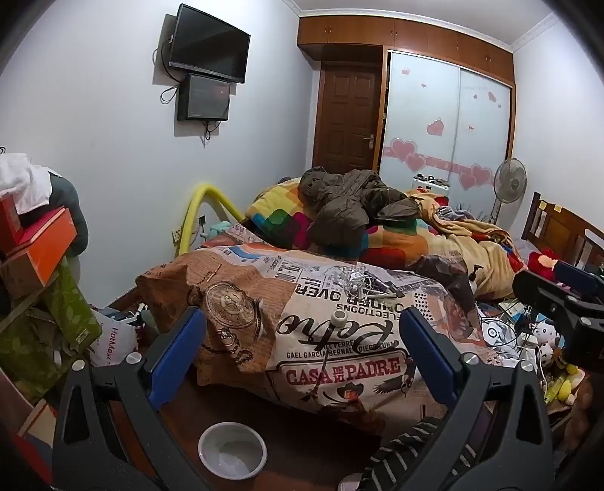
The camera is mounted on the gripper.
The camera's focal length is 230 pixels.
Input: Which is closer to the camera if you compare the point at (396, 363) and the point at (258, 143)?
Output: point at (396, 363)
Input: which one closer to camera, the point at (320, 158) or the point at (242, 254)?
Output: point at (242, 254)
Input: How far is the point at (216, 78) from where the picture was taken? (Unit: cm) Number only.
Output: 113.2
